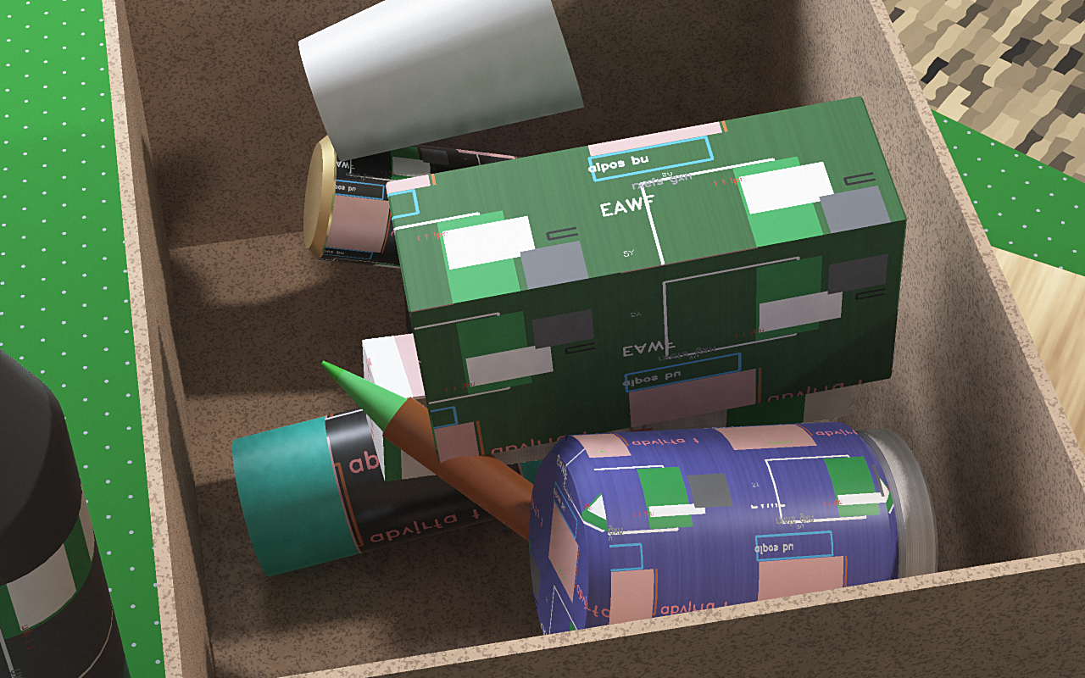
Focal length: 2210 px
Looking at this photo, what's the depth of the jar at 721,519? 737 mm.
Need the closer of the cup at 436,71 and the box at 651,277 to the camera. The box.
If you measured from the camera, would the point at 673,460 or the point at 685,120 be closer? The point at 673,460.
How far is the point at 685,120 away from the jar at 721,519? 377 mm.
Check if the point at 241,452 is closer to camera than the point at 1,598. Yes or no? No.
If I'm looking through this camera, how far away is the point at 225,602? 941 mm.
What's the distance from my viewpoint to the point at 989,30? 2145 mm.
